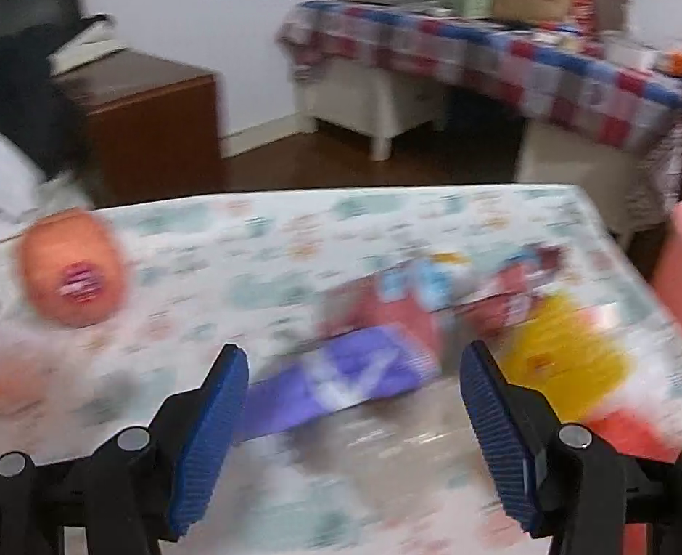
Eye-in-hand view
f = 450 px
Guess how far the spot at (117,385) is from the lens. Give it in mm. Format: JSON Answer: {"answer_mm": 240}
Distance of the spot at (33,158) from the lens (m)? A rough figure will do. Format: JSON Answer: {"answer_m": 0.52}
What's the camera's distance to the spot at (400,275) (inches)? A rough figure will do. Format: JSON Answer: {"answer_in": 10}
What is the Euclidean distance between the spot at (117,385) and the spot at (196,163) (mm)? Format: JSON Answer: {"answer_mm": 385}
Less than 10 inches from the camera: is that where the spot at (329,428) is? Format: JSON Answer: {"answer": true}
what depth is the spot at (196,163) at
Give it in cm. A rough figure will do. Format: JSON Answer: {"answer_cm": 55}
